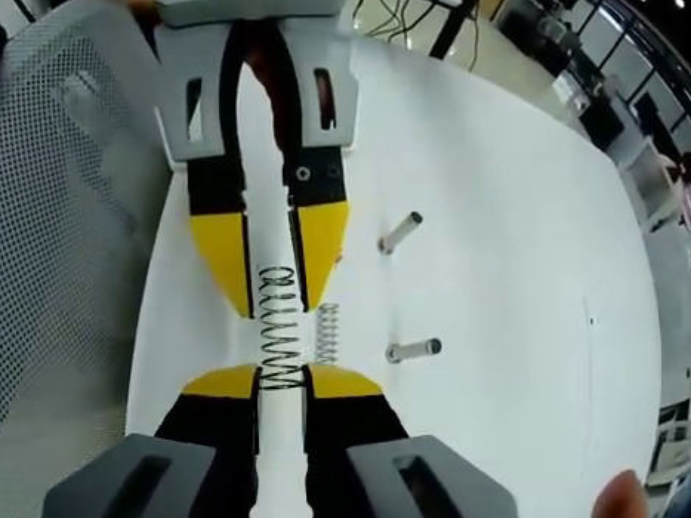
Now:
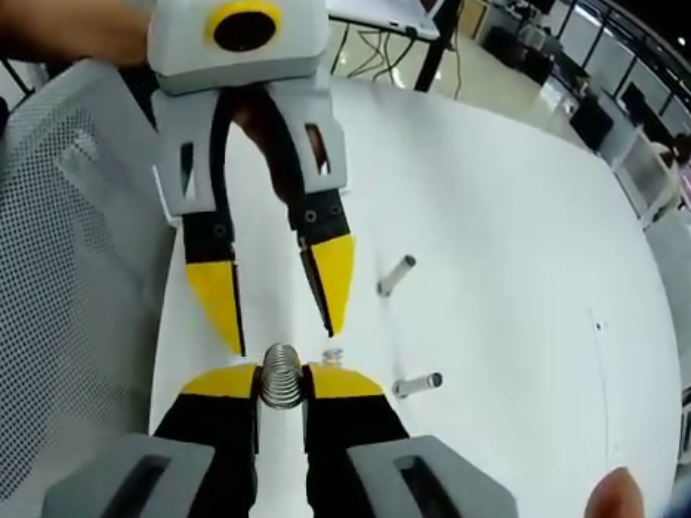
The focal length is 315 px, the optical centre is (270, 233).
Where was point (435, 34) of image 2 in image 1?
[457, 1]
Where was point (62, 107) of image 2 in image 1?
[64, 35]
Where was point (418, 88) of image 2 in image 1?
[433, 54]
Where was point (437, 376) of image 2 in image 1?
[436, 342]
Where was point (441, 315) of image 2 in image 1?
[441, 282]
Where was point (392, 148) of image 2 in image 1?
[403, 109]
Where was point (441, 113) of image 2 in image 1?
[455, 82]
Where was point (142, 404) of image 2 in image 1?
[125, 349]
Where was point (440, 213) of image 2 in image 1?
[447, 179]
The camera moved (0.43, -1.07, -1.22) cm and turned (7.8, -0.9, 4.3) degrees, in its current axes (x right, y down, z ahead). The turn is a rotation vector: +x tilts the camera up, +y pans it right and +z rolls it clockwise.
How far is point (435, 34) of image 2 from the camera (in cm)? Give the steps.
In image 1: (457, 1)
Lens distortion: too large to triangulate
Depth ≈ 34.2 cm
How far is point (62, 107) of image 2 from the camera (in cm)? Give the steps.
In image 1: (64, 35)
Lens distortion: too large to triangulate
Depth ≈ 19.0 cm
